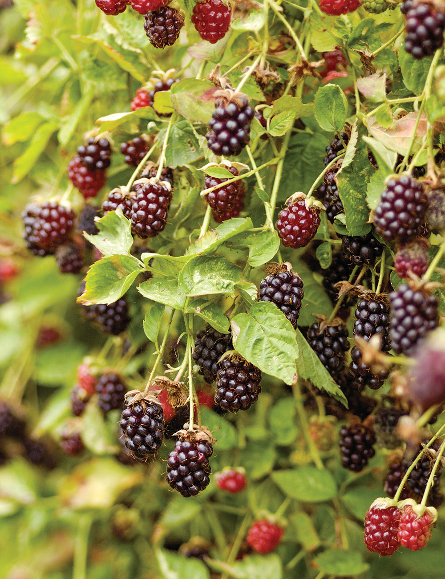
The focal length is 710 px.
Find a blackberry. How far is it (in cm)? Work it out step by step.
Pixel: (410, 317)
Endpoints: (402, 352), (417, 289)
Apparent span = sqrt((417 - 402)^2 + (352 - 289)^2) = 65 px
Physical span: about 2.3 cm
Distance = focal length * physical span / apparent span = 710 * 2.3 / 65 = 25.1 cm
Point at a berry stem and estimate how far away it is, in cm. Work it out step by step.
Pixel: (140, 167)
Endpoints: (126, 189), (156, 142)
Apparent span = sqrt((156 - 126)^2 + (189 - 142)^2) = 56 px
Physical span: about 2.7 cm
Distance = focal length * physical span / apparent span = 710 * 2.7 / 56 = 34.2 cm
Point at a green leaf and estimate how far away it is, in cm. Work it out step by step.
Pixel: (267, 340)
Endpoints: (248, 312), (294, 381)
Apparent span = sqrt((294 - 248)^2 + (381 - 312)^2) = 83 px
Physical span: about 3.5 cm
Distance = focal length * physical span / apparent span = 710 * 3.5 / 83 = 29.9 cm
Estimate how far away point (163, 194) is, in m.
0.34
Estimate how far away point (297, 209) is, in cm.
31.6
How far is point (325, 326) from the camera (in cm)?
34.4
